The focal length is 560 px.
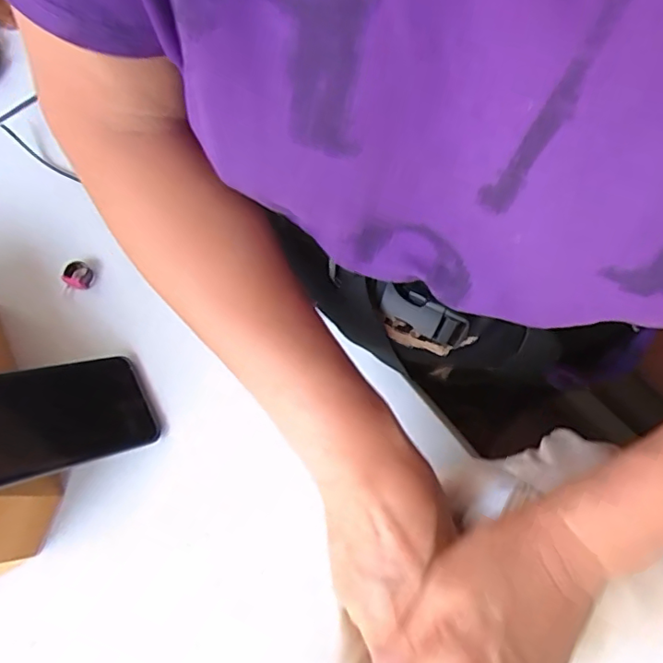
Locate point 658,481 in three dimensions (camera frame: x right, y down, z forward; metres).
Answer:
(0.148, 0.067, 0.246)

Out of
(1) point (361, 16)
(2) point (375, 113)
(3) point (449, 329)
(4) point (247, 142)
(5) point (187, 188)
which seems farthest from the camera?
(3) point (449, 329)

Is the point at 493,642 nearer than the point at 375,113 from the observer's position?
No

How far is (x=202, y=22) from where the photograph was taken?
0.187 metres

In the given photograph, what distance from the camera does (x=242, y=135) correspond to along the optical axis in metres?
0.224

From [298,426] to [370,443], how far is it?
0.129 ft

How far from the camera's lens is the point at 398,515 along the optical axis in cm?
29.7

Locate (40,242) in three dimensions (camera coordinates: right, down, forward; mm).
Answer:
(-263, -82, 536)

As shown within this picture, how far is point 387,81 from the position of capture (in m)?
0.191

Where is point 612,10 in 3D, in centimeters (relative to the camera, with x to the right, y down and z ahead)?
(7.6, -8.7, 14.3)

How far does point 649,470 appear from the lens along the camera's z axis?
0.249 m

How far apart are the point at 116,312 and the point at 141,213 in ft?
0.734

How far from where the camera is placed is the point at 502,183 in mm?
213

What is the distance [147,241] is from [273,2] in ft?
0.477

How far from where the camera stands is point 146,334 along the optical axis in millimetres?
471

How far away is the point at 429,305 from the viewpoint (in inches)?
12.17

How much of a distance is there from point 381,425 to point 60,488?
280 millimetres

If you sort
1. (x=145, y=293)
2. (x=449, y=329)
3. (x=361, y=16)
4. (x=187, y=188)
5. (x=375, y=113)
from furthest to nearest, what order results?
(x=145, y=293) → (x=449, y=329) → (x=187, y=188) → (x=375, y=113) → (x=361, y=16)

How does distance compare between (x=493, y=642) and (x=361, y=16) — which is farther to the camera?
(x=493, y=642)

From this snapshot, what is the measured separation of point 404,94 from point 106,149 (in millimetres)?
153

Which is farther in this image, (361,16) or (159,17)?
(159,17)

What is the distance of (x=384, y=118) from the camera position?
0.206m

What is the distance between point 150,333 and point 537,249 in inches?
13.31
